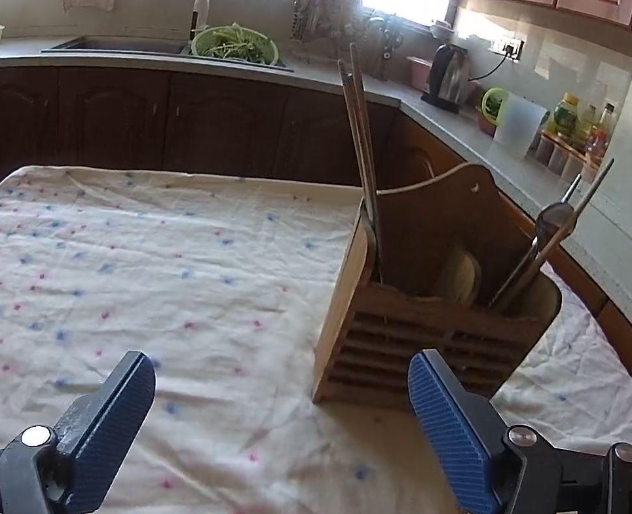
Where along the depth axis is the point at (320,65), counting from the camera?
(A) 1.4 metres (B) 3.0 metres (C) 0.7 metres
(A) 1.4 metres

hey which is further back, the point at (217,37) or the point at (454,21)
(A) the point at (454,21) (B) the point at (217,37)
(A) the point at (454,21)

Tell me the distance between the point at (217,37) and the point at (260,130).
(A) 0.4 metres (B) 1.6 metres (C) 0.2 metres (D) 0.8 metres
(A) 0.4 metres

